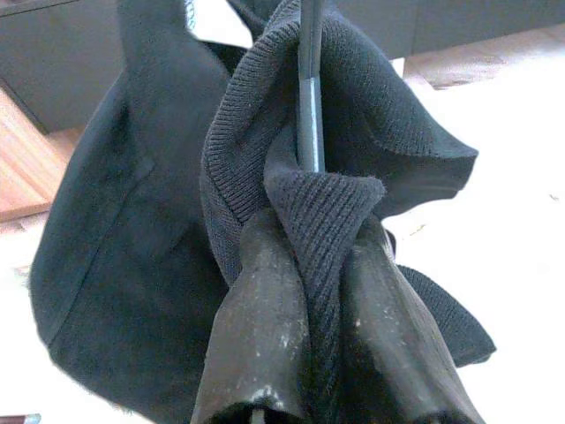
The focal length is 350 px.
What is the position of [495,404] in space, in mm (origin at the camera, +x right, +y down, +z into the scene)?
(375, 337, 634)

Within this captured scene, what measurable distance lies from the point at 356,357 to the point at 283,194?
0.103 feet

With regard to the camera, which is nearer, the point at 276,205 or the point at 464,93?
the point at 276,205

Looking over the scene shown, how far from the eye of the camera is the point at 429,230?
87.3 centimetres

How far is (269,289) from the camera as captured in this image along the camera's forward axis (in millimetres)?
58

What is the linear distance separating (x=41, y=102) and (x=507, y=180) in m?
1.241

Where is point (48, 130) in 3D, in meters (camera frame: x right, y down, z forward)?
(-0.676, -0.240, 1.012)

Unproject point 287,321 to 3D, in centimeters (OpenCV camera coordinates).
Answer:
(0.0, 1.6, 5.5)

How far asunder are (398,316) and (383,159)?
0.069 metres

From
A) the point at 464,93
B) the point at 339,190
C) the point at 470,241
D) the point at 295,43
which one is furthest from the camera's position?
the point at 464,93

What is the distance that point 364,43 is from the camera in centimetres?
10.2

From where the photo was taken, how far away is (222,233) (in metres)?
0.105

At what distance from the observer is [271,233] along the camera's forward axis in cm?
7.3

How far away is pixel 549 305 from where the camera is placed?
2.390 ft

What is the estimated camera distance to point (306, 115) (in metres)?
0.096

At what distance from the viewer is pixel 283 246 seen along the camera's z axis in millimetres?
68

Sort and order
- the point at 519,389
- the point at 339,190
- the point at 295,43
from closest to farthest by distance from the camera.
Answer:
1. the point at 339,190
2. the point at 295,43
3. the point at 519,389

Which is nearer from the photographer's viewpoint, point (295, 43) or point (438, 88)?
point (295, 43)

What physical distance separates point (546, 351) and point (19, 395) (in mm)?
1066

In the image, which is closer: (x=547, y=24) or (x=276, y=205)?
(x=276, y=205)

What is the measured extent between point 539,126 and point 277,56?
121.5 centimetres

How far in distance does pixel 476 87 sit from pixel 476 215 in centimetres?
53.4

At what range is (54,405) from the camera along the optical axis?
73.3 cm
